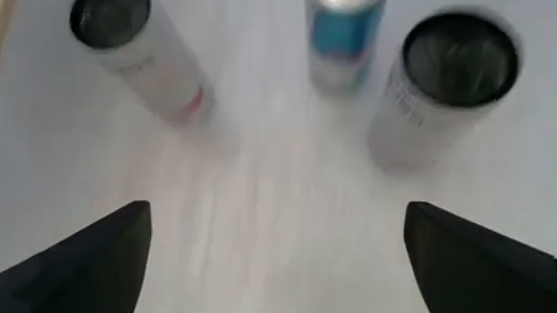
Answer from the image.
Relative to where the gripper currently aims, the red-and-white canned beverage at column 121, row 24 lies 7.2 cm left and 3.7 cm up.
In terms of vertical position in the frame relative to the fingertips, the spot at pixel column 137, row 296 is further down.
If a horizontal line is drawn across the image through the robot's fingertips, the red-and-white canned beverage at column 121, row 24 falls above it.
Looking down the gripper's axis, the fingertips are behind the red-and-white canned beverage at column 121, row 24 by 16.7 cm.
